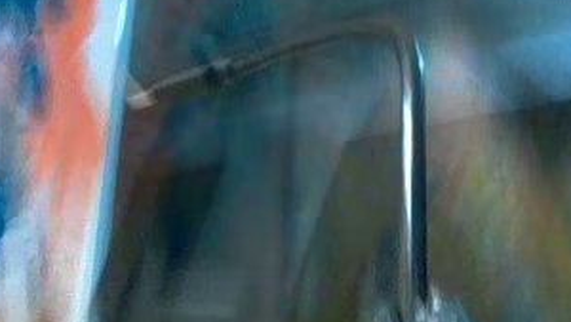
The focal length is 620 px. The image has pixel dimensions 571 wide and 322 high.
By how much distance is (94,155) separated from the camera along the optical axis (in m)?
1.195

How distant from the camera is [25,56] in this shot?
1.178m

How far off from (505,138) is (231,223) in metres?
0.440

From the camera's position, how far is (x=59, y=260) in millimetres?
1105

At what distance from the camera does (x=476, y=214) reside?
30.92 inches

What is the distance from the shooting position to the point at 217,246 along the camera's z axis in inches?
39.32

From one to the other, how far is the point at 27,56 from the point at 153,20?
0.762ft

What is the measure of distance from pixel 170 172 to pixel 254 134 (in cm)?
18.7

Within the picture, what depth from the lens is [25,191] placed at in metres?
1.104

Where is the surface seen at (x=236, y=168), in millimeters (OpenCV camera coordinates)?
(-71, 11, 1011)

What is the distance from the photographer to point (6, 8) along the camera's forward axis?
45.93 inches

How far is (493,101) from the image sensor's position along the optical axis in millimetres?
836

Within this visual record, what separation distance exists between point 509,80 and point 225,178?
1.543ft

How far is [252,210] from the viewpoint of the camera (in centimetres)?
97.1

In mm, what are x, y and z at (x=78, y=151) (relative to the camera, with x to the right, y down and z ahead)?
(-362, -19, 1191)

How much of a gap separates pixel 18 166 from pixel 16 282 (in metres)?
0.196

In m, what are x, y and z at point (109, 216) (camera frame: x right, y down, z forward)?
(-0.303, 0.096, 1.172)

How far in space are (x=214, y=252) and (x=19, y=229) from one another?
317 mm
